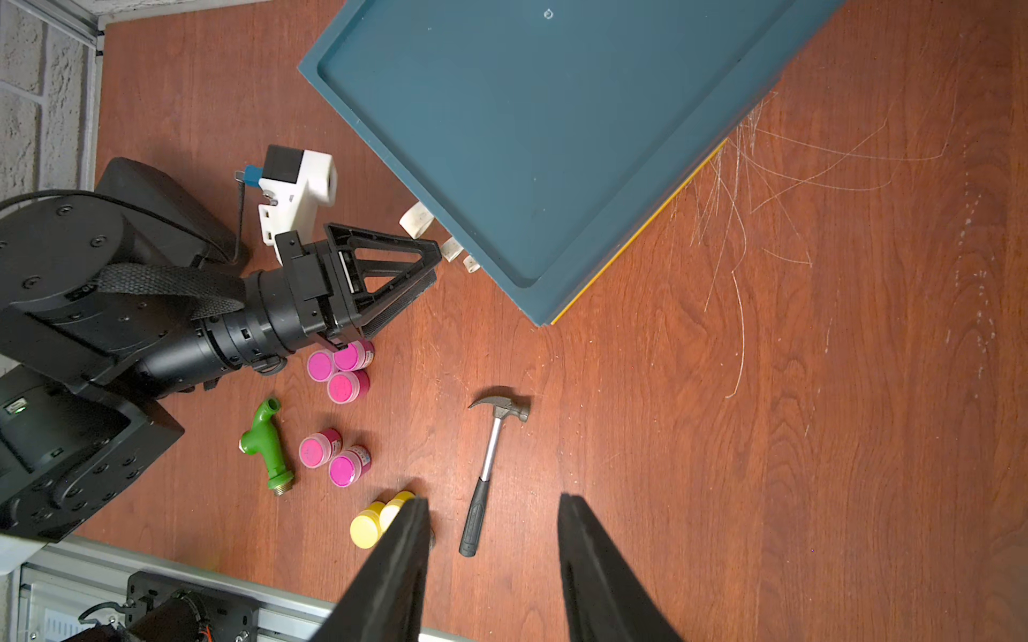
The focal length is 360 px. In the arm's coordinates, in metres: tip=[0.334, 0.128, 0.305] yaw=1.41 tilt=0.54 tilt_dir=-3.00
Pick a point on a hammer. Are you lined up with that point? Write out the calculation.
Hammer: at (505, 409)
Where the gripper would land: (547, 381)
Offset right in the image ~ -0.043 m
Offset up in the image ~ -0.027 m
Image right, in the arm's axes = (cos(yaw), sin(yaw)) = (cos(1.41), sin(1.41)) = (0.160, 0.987)
Image up, in the arm's axes = (-sin(yaw), cos(yaw)) = (-0.987, 0.160)
Move = offset right * image right + offset up * image up = -0.043 * (0.160, 0.987) + (-0.027) * (-0.987, 0.160) = (0.020, -0.047) m
Goal = tip + move = (0.334, 0.128) + (0.020, -0.047) = (0.354, 0.081) m
Distance to move = sqrt(0.020**2 + (-0.047)**2) = 0.051 m
Lined up (within 0.02 m)? 0.051 >= 0.02, so no
